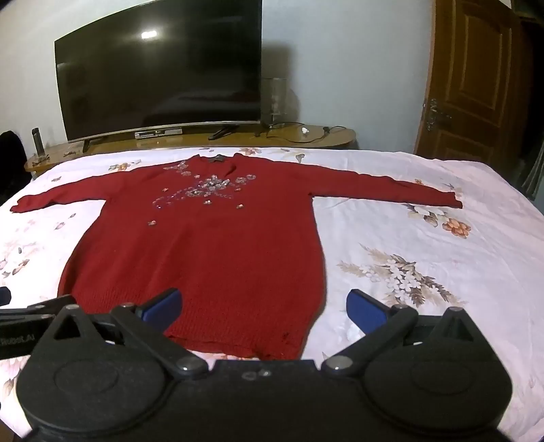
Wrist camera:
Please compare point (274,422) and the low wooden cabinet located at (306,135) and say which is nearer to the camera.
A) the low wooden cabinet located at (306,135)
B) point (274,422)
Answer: B) point (274,422)
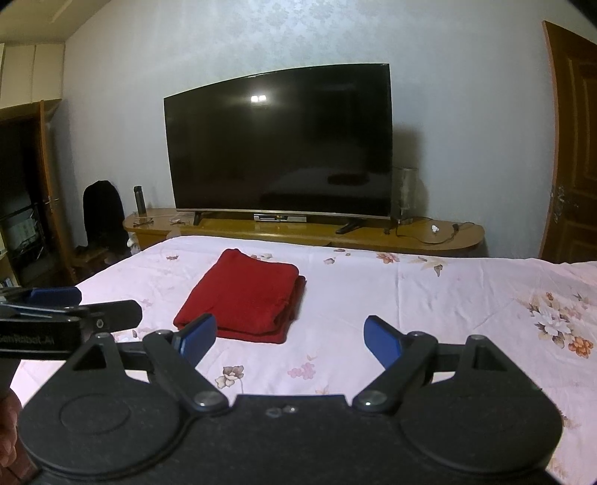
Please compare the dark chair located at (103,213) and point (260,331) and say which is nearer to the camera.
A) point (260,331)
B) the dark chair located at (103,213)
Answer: A) point (260,331)
